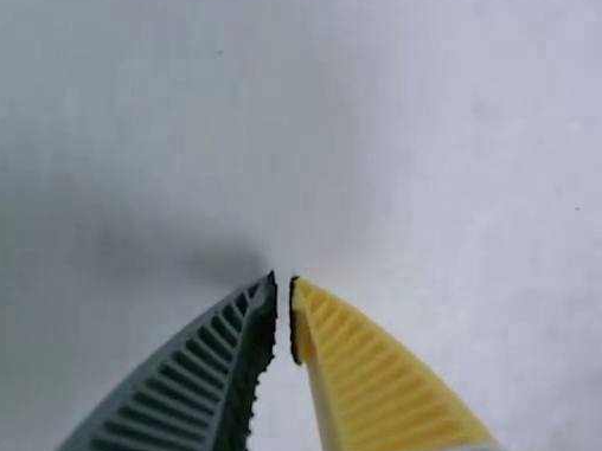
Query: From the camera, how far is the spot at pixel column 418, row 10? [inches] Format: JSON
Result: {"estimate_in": 5.2}
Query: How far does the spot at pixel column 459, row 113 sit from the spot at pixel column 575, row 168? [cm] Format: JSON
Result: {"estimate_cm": 3.4}
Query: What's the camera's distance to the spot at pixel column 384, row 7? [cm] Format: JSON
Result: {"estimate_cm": 13.1}
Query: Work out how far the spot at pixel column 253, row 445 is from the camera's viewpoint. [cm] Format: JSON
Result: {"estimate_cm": 13.2}
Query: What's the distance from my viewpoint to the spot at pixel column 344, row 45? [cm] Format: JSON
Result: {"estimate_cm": 13.0}
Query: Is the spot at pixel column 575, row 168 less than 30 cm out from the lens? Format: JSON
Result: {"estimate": true}
